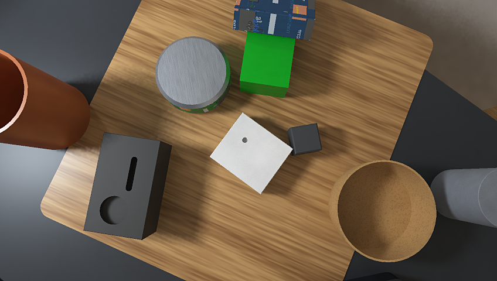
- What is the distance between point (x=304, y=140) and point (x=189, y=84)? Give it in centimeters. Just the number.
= 14
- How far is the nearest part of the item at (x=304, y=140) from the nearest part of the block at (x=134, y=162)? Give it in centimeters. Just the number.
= 14
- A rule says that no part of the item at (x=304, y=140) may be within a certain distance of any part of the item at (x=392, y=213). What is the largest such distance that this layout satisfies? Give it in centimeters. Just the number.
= 4
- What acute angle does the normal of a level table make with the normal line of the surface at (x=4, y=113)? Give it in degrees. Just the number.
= 90
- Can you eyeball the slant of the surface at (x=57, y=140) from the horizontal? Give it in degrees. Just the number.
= 90
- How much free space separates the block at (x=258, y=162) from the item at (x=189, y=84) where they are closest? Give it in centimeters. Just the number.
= 3
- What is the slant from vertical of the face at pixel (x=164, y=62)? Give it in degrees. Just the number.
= 90
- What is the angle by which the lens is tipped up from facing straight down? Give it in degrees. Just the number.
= 6
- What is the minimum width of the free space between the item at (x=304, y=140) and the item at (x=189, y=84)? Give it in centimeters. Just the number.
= 8
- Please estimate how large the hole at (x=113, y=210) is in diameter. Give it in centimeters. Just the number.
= 3
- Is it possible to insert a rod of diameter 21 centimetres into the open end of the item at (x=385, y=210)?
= No
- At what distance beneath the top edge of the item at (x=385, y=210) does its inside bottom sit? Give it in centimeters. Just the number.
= 4
